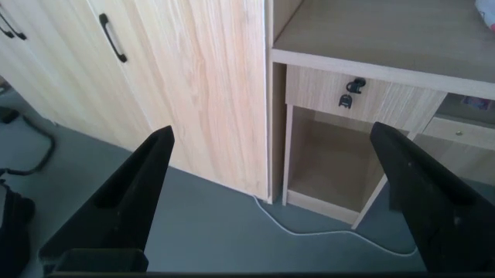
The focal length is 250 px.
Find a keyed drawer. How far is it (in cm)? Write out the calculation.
Location: (401, 105)
Endpoints: (286, 86), (434, 112)
Size in pixels = sqrt((434 - 286)**2 + (112 - 86)**2) = 150 px
Actual size ~ 27.7 cm
Distance = focal length * actual size / size in pixels = 250 * 27.7 / 150 = 46.2 cm
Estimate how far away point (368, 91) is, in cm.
47.6
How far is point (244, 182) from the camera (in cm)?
88.1
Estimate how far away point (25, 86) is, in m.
1.008
